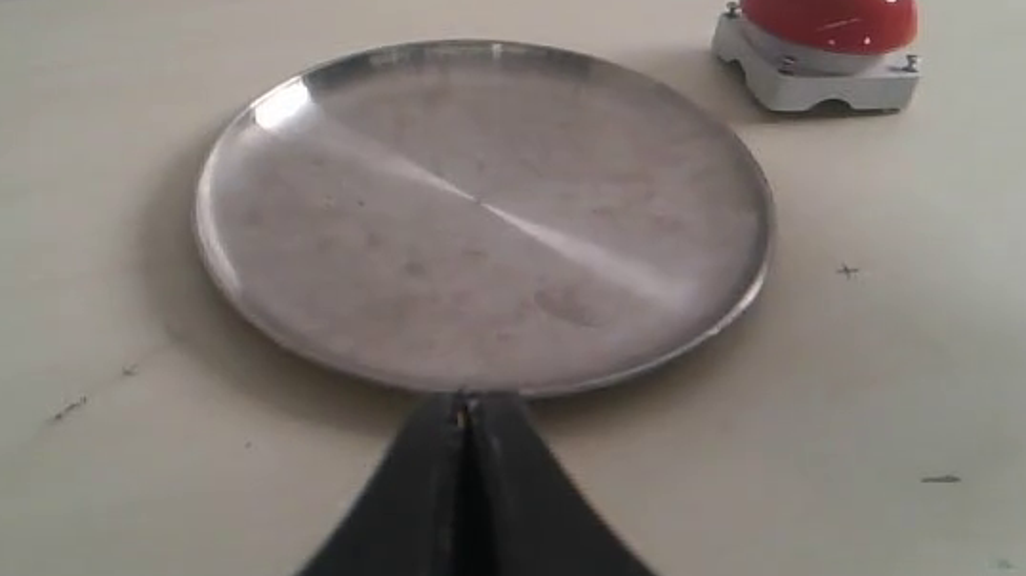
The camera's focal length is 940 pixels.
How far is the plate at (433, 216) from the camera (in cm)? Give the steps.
Actual size ≈ 25.4 cm
Edges: (197, 207), (772, 228)
Size in the image = sqrt((772 - 197)^2 + (228 - 207)^2) = 575 px
Distance from the camera = focal length * actual size / size in the image = 940 * 25.4 / 575 = 41.5 cm
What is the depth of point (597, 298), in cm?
39.0
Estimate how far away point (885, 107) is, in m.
0.50
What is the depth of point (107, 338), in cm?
37.1
